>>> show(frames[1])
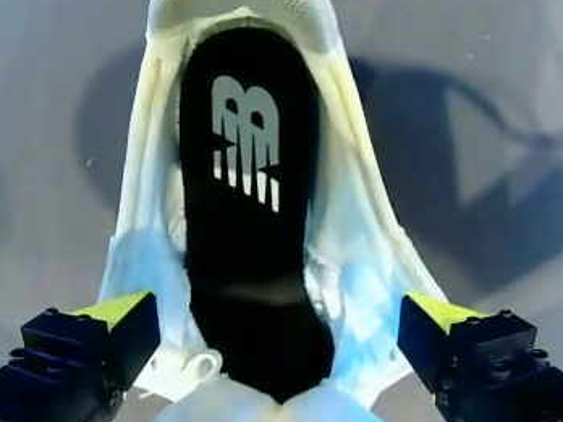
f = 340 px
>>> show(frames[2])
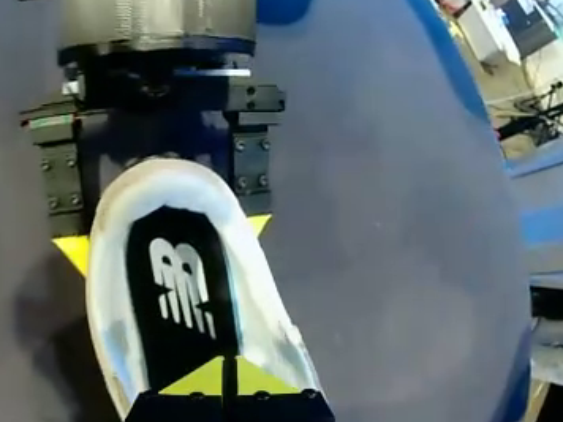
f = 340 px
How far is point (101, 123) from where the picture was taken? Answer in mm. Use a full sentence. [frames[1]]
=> The distance between the lens and point (101, 123) is 176 millimeters.
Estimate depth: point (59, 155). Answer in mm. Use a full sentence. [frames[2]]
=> The camera is separated from point (59, 155) by 136 millimeters.
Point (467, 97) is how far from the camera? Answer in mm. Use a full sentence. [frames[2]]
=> The distance from the camera to point (467, 97) is 369 millimeters.
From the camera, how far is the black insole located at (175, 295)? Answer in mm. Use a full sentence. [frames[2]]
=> The black insole located at (175, 295) lies at roughly 173 millimeters from the camera.
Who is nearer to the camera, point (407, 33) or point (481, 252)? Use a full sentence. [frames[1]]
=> Comparing point (407, 33) and point (481, 252), the smaller distance from the camera belongs to point (407, 33).
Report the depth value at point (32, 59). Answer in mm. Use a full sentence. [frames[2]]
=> Along the camera's viewing axis, point (32, 59) is 200 millimeters out.
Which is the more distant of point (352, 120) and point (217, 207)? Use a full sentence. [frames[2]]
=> Comparing point (352, 120) with point (217, 207), the object at greater depth is point (352, 120).
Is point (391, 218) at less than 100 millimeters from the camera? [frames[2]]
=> no
